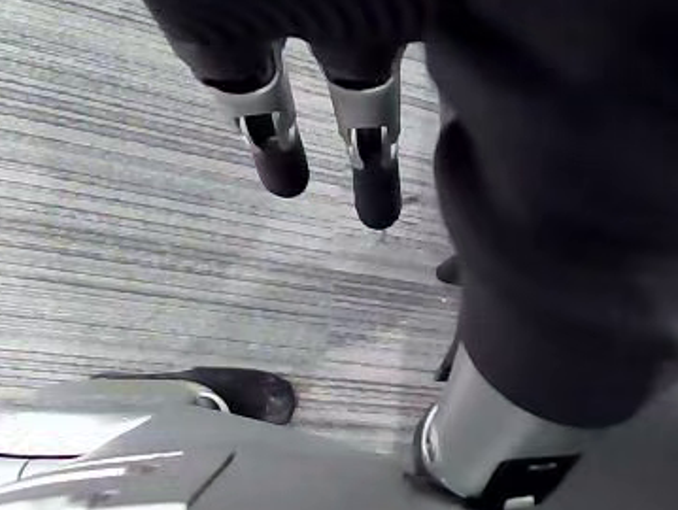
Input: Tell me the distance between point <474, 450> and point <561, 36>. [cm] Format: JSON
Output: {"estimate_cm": 8}
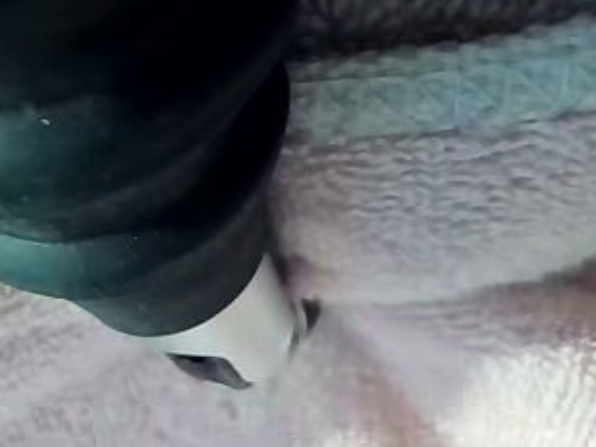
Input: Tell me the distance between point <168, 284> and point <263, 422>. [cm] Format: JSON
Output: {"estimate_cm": 6}
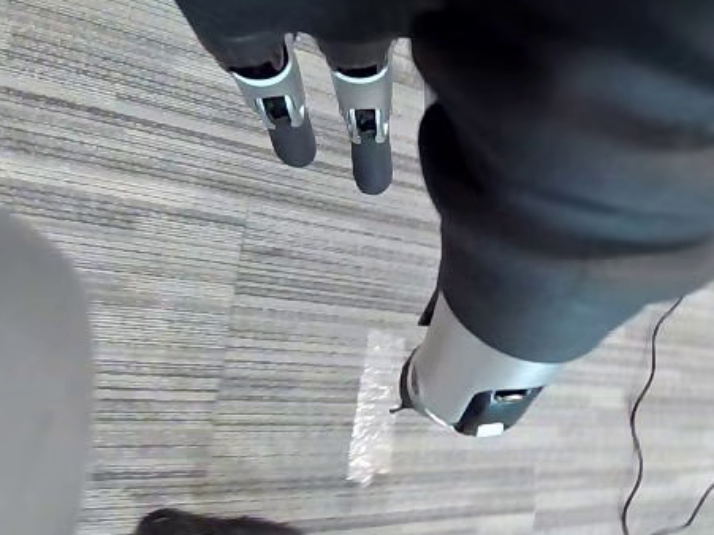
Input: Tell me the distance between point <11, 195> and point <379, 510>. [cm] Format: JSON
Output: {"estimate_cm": 57}
